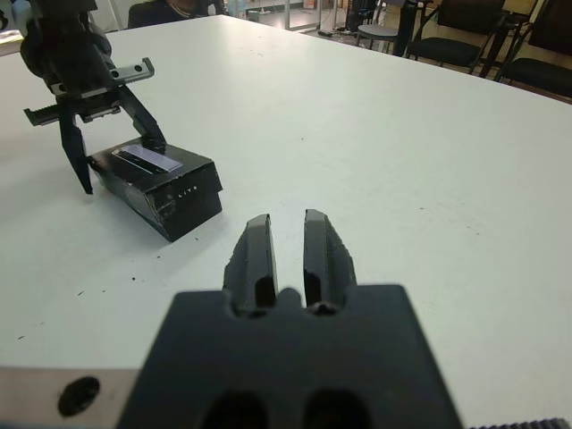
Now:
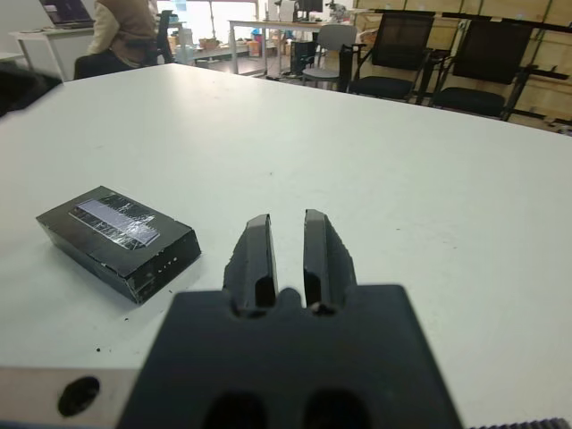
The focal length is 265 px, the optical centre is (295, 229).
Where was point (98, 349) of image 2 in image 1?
[133, 278]
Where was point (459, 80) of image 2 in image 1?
[535, 51]
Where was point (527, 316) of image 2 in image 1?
[537, 311]
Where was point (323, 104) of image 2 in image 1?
[371, 67]
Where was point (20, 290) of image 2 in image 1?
[72, 221]
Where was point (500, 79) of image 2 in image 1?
out of view
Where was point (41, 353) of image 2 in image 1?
[87, 275]
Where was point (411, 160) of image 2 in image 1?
[454, 137]
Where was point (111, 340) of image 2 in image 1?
[144, 272]
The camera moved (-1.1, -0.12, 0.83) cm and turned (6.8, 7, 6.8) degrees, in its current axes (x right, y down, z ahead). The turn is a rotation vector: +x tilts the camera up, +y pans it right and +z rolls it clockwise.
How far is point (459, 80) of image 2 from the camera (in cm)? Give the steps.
Match in image 1: (535, 51)
Lens distortion: too large to triangulate
Estimated depth ≈ 217.4 cm
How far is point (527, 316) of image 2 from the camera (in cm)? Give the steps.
Match in image 1: (537, 311)
Lens distortion: small
Corrected for the turn = (537, 311) rotated by (-6.8, -7, -6.8) degrees = (499, 311)
Shift in x = 499 - 527 = -28 px
Pixels from centre = 499 - 295 = 204 px
Depth = (focal length · move right - pixels from centre · move ahead) / shift = (265 · (-1.1) - 204 · 0.83) / (-28) = (-291.5 - 169.32) / (-28) = -460.82 / (-28) = 16.5 cm
